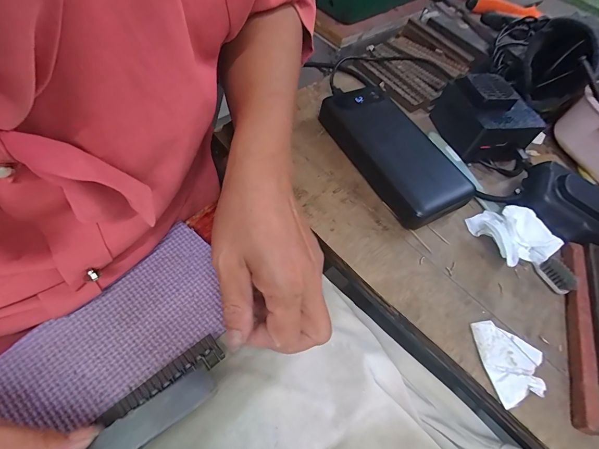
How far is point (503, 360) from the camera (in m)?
0.218
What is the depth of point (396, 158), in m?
0.290
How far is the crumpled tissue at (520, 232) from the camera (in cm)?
26.8
